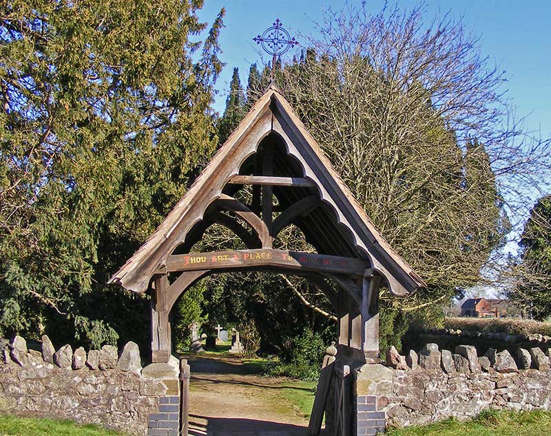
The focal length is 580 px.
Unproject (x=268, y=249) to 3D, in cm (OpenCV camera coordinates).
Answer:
(-9, 46, 838)

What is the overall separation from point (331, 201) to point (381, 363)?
9.12ft

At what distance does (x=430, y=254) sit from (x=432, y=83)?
5.18 meters

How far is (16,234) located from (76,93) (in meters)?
3.03

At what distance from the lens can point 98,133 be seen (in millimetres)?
12227

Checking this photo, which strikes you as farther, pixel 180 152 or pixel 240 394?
pixel 240 394

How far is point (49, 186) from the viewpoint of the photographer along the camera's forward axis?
11.0 m

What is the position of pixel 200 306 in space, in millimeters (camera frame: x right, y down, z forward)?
(-3602, 4227, 27719)

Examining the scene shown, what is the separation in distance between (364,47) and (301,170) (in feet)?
37.3

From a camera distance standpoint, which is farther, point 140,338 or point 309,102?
point 309,102

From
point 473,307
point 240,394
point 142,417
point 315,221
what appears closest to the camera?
point 142,417

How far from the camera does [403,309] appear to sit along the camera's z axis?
60.0 feet

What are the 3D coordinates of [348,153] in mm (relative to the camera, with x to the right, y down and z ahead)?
(2113, -1855, 16719)

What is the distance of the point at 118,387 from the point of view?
790cm

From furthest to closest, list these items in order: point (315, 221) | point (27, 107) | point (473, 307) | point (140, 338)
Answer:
point (473, 307), point (140, 338), point (27, 107), point (315, 221)

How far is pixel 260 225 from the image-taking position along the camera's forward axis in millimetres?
8469

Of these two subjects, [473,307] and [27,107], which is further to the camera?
[473,307]

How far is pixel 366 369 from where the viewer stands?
8211 mm

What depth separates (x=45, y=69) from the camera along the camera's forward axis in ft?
37.2

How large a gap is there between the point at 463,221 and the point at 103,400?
11839 millimetres

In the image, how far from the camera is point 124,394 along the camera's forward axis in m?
7.89

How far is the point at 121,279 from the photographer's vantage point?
23.4 feet

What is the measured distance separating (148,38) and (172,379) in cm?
862
